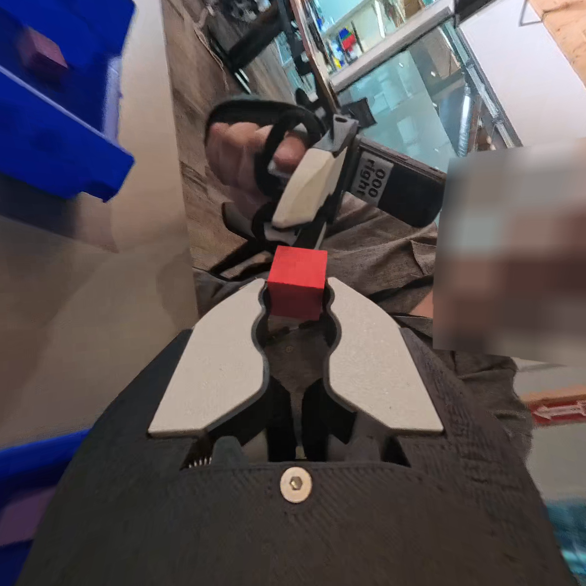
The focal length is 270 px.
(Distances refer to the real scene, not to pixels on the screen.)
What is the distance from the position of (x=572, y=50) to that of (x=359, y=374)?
4571 mm

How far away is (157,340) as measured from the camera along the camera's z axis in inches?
11.62

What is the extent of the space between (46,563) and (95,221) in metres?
0.313

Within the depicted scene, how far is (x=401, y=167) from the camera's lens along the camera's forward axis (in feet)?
0.709

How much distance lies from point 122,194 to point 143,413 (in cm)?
33.7

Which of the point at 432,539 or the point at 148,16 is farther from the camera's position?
the point at 148,16

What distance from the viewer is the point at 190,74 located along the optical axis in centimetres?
203.6

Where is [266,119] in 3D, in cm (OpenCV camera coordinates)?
(-1.9, -13.1, 20.6)

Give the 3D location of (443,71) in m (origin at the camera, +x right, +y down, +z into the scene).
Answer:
(2.103, -3.064, 3.763)

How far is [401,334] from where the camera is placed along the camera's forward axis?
0.293ft

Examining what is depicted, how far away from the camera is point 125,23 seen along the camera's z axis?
30.4cm

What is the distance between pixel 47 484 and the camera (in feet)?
0.603

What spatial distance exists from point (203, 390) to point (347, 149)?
178mm

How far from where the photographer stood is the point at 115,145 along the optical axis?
21.0 cm

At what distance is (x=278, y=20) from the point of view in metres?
2.536

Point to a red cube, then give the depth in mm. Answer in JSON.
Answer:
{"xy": [296, 287], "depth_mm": 115}

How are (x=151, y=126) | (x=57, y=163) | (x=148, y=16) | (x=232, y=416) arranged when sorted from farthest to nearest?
(x=148, y=16)
(x=151, y=126)
(x=57, y=163)
(x=232, y=416)

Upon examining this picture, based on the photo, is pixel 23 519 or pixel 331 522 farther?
pixel 23 519
